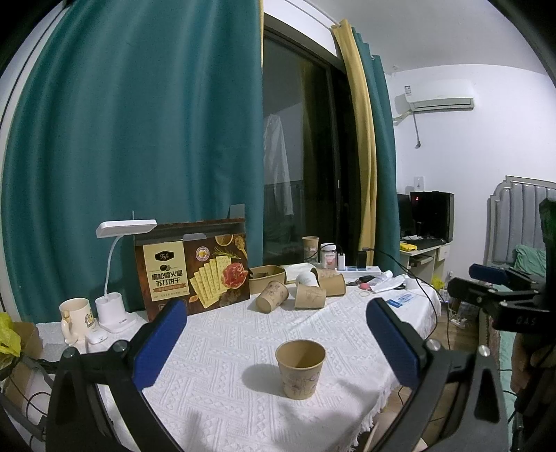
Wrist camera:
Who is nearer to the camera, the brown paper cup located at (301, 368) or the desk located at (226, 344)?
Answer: The brown paper cup.
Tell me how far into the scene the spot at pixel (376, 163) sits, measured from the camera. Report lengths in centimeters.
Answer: 115.8 cm.
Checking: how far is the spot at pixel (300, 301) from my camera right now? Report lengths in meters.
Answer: 0.559 m.
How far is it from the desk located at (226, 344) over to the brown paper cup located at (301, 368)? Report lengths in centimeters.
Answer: 23.7 cm.
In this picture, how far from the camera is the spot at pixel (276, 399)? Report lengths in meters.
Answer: 0.264 m.
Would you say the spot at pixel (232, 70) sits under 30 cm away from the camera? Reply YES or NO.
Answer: NO.
